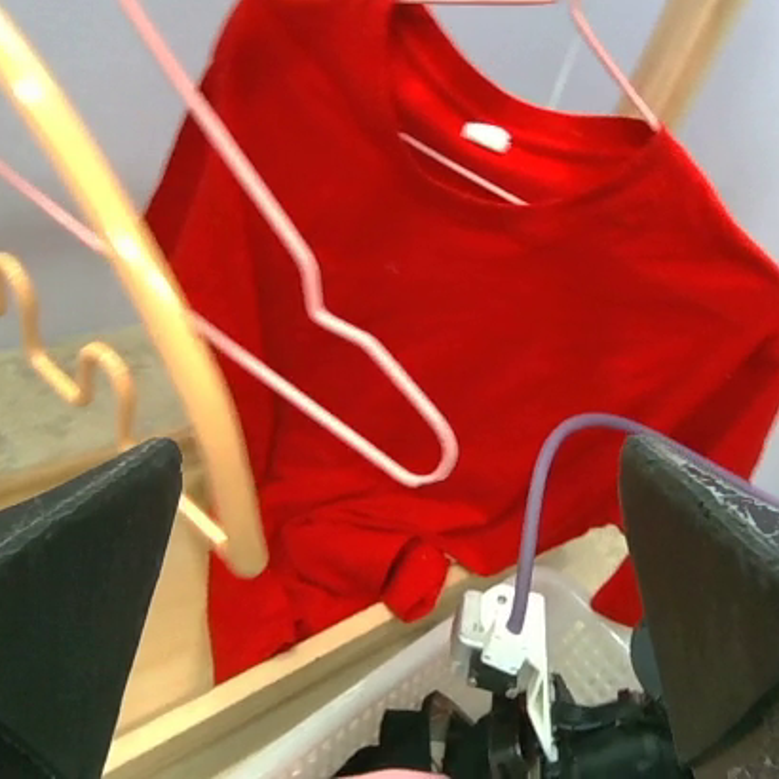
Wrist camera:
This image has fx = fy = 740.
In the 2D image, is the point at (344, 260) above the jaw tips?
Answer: Yes
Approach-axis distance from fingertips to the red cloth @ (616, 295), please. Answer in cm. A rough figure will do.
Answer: 24 cm
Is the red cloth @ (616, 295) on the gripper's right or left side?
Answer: Right
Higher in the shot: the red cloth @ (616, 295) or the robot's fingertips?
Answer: The red cloth @ (616, 295)
